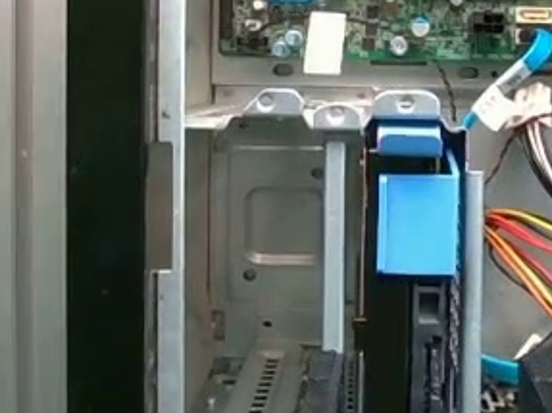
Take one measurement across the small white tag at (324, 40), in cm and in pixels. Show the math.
True size ≈ 2.4 cm
Opposite edges: (321, 74), (328, 11)
Size in the image = sqrt((328 - 321)^2 + (74 - 11)^2) = 63 px
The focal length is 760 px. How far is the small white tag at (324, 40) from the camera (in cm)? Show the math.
Depth = focal length * true size / size in the image = 760 * 2.4 / 63 = 29.0 cm
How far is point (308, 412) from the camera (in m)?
0.125
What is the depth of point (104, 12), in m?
0.177
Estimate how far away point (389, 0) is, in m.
0.332
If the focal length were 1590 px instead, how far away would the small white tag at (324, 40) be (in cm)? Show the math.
Depth = focal length * true size / size in the image = 1590 * 2.4 / 63 = 60.6 cm
